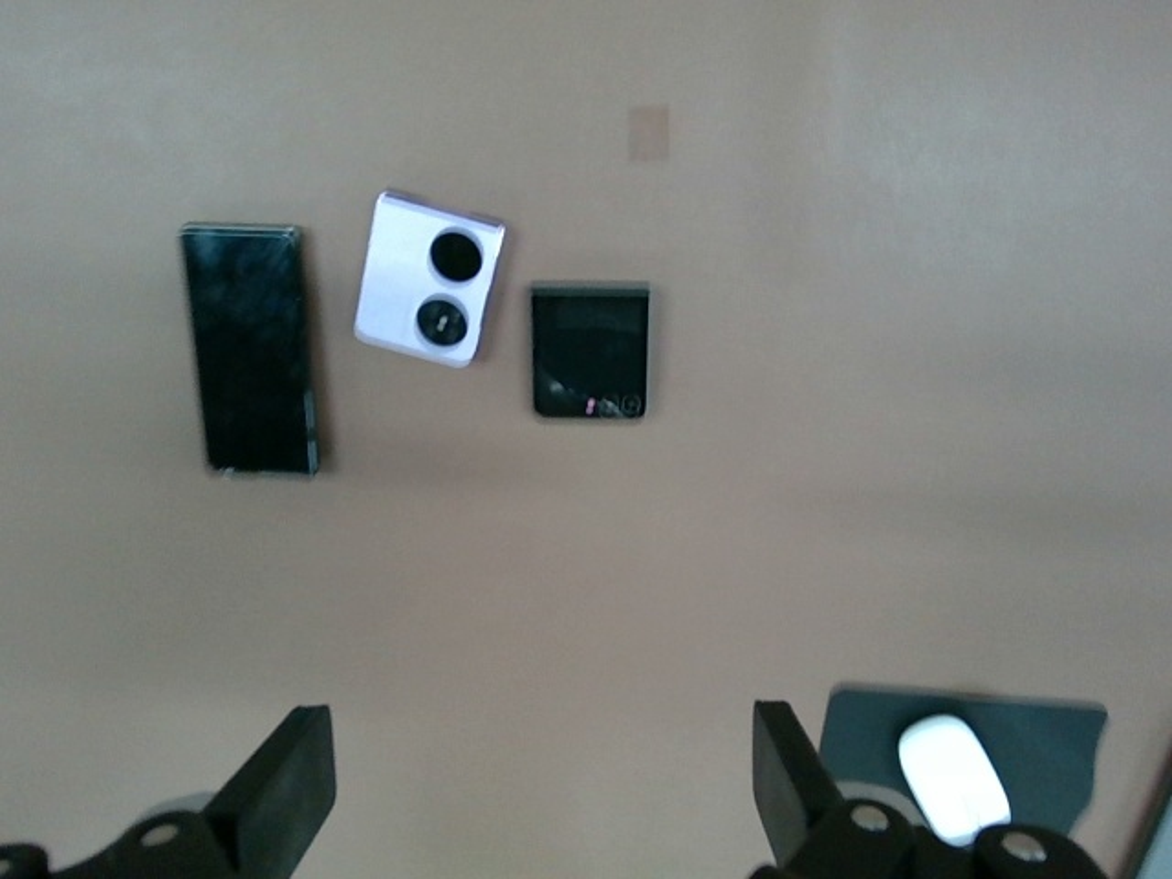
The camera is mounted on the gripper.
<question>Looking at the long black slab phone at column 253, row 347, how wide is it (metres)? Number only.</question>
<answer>0.075</answer>
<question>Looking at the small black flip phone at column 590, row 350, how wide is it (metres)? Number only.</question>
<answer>0.071</answer>
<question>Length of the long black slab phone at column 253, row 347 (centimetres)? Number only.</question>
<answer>15.3</answer>
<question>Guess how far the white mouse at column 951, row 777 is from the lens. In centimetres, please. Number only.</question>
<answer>50.8</answer>
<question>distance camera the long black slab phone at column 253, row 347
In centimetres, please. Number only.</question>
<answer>44.0</answer>
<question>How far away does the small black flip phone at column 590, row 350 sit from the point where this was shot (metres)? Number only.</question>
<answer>0.437</answer>
